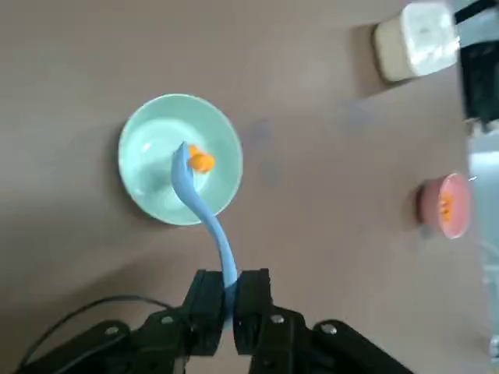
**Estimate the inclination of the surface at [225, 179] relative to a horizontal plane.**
72 degrees

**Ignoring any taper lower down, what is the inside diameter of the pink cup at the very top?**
12.7 cm

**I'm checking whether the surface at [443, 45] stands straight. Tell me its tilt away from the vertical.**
84 degrees

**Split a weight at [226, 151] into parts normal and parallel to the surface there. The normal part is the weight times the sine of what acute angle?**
21 degrees

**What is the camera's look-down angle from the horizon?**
54 degrees

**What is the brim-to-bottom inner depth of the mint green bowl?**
4.3 cm

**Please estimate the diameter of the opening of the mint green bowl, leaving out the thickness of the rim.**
11.3 cm

